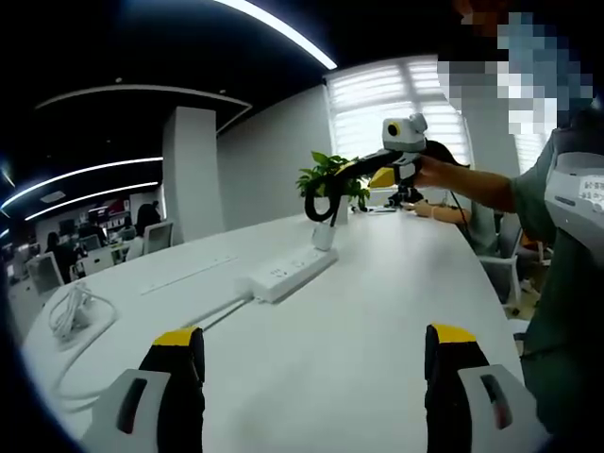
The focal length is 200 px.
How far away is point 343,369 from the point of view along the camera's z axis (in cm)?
13.7

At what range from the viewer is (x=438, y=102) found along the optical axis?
155.4 centimetres

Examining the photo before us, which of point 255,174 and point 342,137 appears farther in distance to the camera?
point 255,174

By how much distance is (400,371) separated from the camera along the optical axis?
4.78 inches

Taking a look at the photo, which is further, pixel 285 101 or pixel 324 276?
pixel 285 101

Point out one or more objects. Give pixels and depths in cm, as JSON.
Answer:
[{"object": "white desk", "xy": [396, 311], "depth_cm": 20.4}]

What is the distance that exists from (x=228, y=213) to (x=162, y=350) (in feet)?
13.266

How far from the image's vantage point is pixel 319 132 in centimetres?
240.2

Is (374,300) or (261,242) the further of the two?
(261,242)

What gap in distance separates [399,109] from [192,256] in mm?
2492

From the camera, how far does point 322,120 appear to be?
7.661ft

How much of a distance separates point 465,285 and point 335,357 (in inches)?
8.37

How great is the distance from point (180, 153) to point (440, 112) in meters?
3.503

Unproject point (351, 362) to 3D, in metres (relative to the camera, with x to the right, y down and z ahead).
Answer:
(0.035, 0.107, 0.144)

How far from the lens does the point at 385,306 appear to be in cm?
22.0

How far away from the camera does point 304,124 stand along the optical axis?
2.477 m

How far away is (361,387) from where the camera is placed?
115 millimetres

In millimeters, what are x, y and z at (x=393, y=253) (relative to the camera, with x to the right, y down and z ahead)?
(178, 35, 403)
